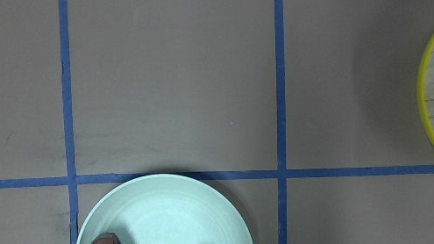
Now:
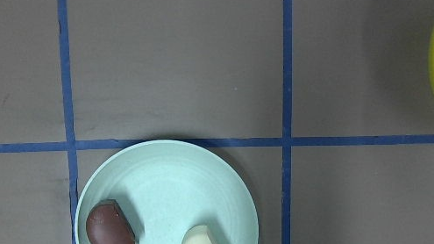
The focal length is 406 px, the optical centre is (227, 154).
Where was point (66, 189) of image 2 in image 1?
[66, 223]
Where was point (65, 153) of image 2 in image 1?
[66, 187]
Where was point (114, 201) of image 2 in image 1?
[113, 234]
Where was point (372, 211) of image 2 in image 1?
[367, 242]
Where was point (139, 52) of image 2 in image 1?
[138, 89]
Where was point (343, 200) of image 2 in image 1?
[338, 231]
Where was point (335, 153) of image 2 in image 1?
[329, 184]
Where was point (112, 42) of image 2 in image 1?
[112, 81]
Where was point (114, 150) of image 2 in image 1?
[114, 184]
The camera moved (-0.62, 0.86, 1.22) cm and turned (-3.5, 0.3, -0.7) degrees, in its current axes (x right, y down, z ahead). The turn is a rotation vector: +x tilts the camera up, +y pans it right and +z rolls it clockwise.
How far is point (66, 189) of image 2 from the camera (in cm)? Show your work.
Match in image 1: (66, 223)
Lens distortion: small
Corrected for the turn = (66, 223) rotated by (3.5, -0.3, 0.7) degrees = (64, 196)
Parallax in y = 196 - 189 = 7 px, too small to triangulate
Depth: about 46.2 cm
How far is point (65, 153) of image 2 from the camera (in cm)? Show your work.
Match in image 1: (66, 187)
Lens distortion: small
Corrected for the turn = (66, 187) rotated by (3.5, -0.3, 0.7) degrees = (64, 160)
Parallax in y = 160 - 153 = 7 px, too small to triangulate
Depth: about 45.7 cm
